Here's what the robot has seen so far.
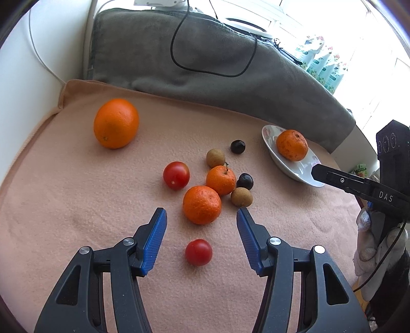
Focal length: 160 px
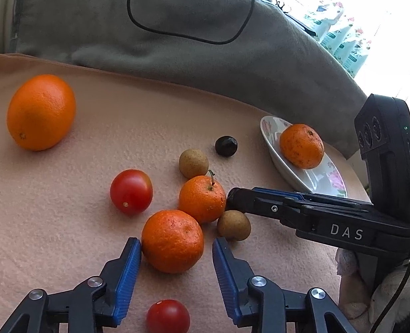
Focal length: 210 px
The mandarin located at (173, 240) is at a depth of 0.11 metres.
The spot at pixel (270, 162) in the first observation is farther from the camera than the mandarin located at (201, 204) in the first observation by 0.13 metres.
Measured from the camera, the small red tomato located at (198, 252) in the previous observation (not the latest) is 0.12 metres away.
